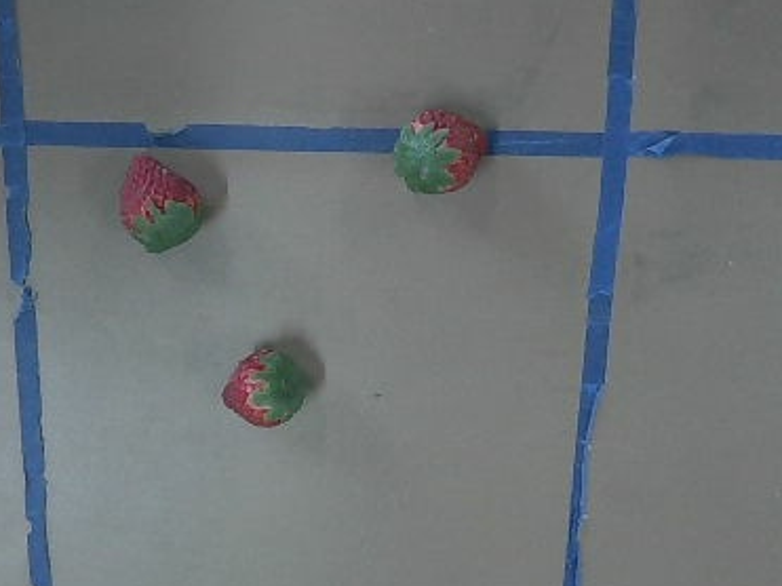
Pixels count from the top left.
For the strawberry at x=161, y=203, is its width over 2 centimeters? yep
